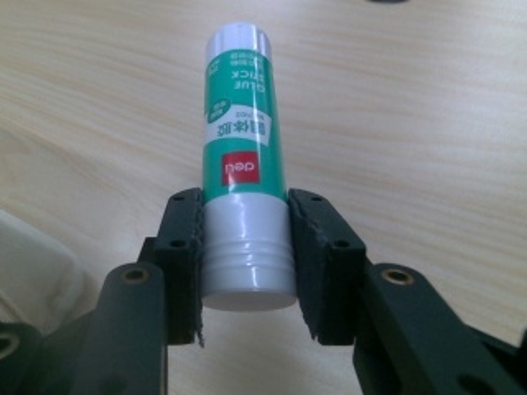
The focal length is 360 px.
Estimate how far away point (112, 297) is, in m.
0.063
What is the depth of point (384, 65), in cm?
23.1
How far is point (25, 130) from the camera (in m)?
0.236
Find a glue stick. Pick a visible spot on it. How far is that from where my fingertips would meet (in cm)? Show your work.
Where the fingertips would meet: pixel (241, 218), depth ≈ 11.2 cm
Glue stick: pixel (249, 277), depth ≈ 7.8 cm
Ahead = object depth − fingertip depth = 7.8 − 11.2 = -3.4 cm
Right of the fingertips ≈ -0.1 cm
Down from the fingertips ≈ 1.1 cm
Distance = √(ahead² + right² + down²) = √((-3.4)² + (-0.1)² + 1.1²) = 3.6 cm
